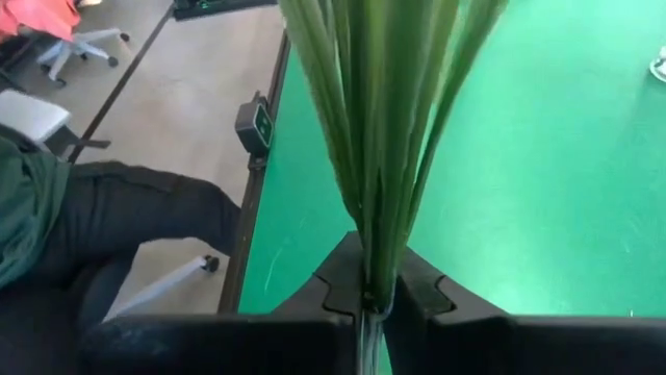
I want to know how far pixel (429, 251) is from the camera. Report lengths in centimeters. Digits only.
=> 31.7
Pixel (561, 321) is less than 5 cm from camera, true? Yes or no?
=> yes
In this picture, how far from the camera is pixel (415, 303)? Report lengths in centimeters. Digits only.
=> 6.3
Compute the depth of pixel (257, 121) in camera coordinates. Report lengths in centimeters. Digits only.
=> 40.4
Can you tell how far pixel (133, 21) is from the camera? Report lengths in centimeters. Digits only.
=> 294.8
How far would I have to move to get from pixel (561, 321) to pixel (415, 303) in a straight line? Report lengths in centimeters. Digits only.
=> 3.0
